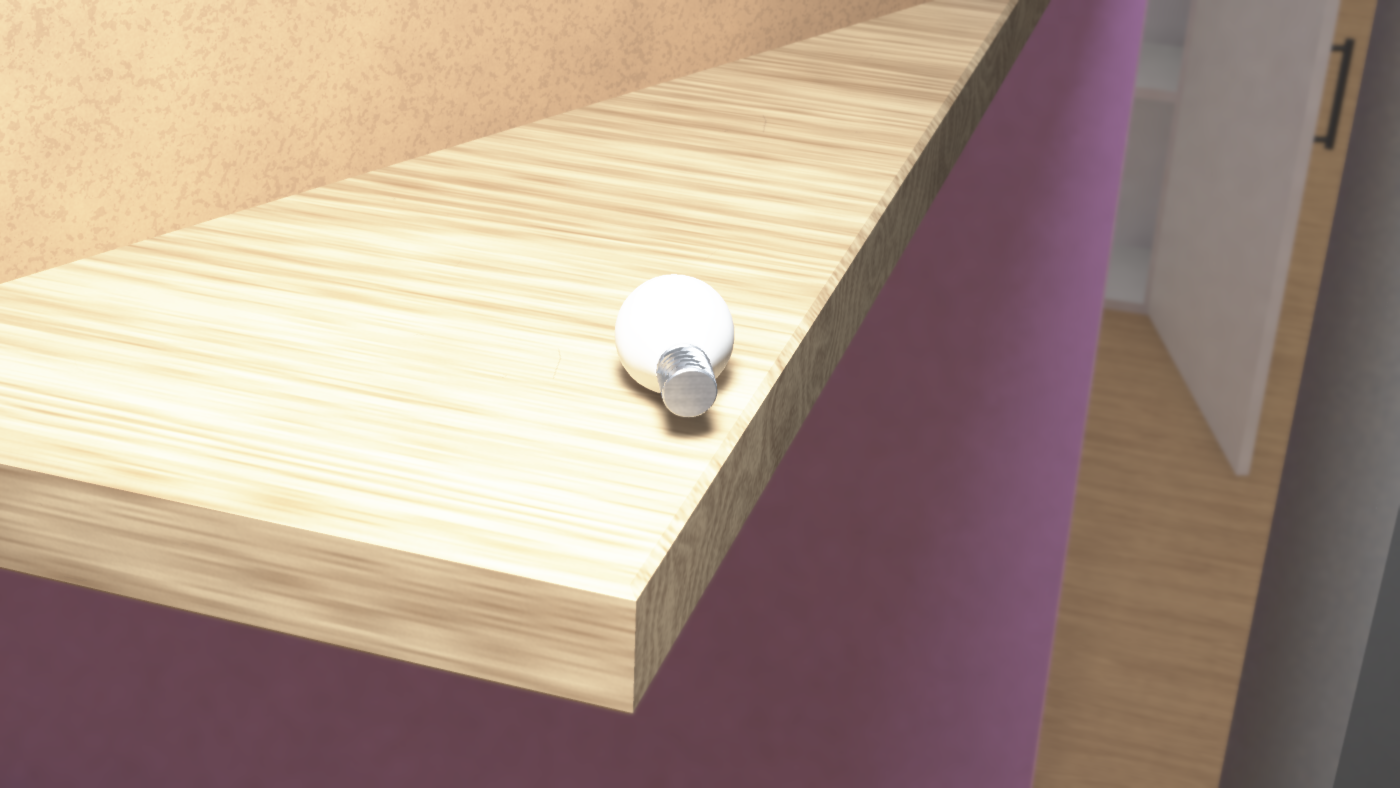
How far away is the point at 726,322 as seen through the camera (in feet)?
1.430

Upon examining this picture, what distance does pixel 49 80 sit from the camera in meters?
0.472

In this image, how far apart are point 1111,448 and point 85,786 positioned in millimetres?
1231

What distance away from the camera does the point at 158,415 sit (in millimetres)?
428

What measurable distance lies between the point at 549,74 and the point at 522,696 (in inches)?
39.19

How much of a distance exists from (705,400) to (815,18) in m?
0.282

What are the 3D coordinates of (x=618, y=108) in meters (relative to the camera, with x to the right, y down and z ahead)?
(-0.024, -0.086, 0.605)

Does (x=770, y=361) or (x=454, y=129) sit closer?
(x=770, y=361)

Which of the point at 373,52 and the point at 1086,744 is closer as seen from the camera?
the point at 373,52

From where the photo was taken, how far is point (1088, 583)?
2.116 metres

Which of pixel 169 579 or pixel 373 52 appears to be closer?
pixel 169 579

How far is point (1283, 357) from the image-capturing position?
2605 millimetres

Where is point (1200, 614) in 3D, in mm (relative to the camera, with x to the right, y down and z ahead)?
(514, 227, 2073)

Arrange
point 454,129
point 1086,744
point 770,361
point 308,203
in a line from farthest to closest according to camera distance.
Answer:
1. point 1086,744
2. point 454,129
3. point 308,203
4. point 770,361

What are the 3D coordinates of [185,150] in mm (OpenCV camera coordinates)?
(-129, -61, 507)

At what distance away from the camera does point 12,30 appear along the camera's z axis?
1.511 ft

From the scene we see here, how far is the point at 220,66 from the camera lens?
0.505 m

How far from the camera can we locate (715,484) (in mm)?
420

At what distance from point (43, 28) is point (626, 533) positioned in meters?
0.191

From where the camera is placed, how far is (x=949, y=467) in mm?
1325

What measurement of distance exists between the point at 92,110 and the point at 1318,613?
1.026ft

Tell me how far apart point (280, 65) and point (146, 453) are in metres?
0.142

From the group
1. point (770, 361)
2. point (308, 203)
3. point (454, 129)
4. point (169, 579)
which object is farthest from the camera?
point (454, 129)
